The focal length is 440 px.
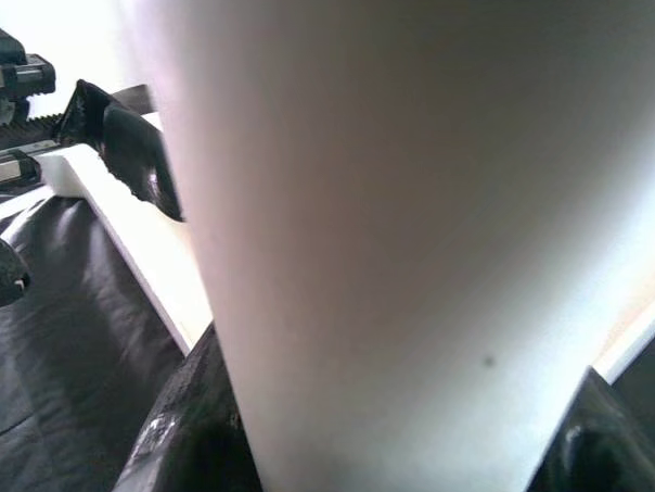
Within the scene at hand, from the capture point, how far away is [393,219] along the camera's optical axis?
47 mm

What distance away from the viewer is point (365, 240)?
0.05 meters

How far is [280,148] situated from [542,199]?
1.09 inches

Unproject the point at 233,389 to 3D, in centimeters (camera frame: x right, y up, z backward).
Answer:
(-1.3, -2.0, -6.2)

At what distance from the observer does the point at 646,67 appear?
4.0 cm

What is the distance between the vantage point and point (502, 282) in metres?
0.05

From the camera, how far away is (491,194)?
0.04 m

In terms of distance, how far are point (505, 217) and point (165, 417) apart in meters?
0.05

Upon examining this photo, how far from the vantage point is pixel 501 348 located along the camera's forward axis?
5.3 cm

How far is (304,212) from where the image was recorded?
0.158ft

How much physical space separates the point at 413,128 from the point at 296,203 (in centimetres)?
1.5

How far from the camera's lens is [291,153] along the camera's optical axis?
46mm

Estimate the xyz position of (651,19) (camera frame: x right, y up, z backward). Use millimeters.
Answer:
(28, 20, -38)

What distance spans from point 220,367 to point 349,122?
4.2 centimetres

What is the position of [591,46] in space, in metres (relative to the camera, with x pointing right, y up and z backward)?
(0.024, 0.018, -0.039)

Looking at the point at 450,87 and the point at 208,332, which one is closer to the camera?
the point at 450,87

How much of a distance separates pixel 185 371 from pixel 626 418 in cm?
6.4

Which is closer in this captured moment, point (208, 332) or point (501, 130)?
point (501, 130)

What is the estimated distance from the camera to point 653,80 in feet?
0.13
